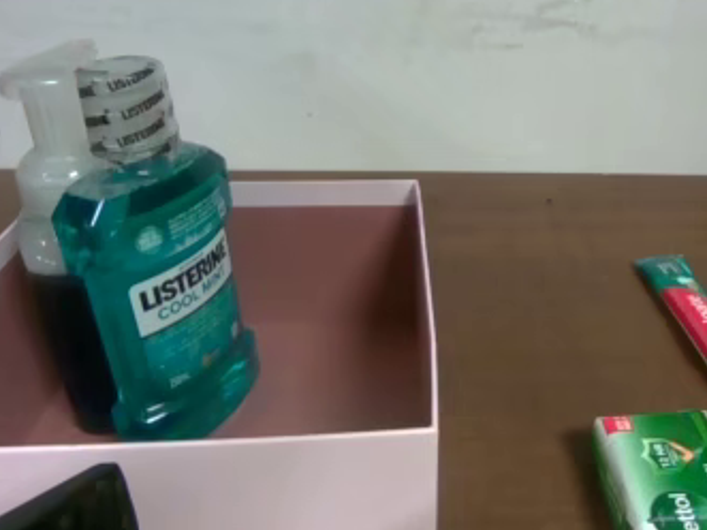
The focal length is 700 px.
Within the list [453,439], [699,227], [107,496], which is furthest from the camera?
[699,227]

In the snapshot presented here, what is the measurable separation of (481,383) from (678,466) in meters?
0.120

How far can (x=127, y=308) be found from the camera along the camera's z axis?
0.294m

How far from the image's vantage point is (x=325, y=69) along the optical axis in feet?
1.933

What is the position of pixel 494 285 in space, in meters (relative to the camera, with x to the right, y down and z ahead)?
(0.095, 0.014, 0.456)

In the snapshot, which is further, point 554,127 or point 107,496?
point 554,127

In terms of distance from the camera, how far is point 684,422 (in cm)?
29.7

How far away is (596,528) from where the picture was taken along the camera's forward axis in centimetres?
28.6

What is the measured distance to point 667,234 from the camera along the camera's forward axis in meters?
0.508

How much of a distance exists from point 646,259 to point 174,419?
322mm

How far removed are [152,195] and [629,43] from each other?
441 mm

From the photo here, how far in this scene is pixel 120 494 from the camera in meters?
0.101

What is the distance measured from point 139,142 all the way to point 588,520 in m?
0.240

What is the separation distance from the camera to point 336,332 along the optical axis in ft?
1.370

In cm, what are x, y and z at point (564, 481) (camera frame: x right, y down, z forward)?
(9.7, 10.0, 30.9)

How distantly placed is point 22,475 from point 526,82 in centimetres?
48.2

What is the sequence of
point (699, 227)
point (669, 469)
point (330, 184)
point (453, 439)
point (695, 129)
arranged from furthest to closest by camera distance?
point (695, 129), point (699, 227), point (330, 184), point (453, 439), point (669, 469)

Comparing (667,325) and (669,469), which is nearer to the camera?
(669,469)

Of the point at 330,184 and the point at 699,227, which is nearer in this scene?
the point at 330,184

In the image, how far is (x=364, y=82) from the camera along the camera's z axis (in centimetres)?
59.1

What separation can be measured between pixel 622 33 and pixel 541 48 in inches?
2.73

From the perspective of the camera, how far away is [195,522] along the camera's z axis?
0.772 ft

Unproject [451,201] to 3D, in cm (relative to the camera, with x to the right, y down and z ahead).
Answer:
(8.3, -5.2, 57.2)
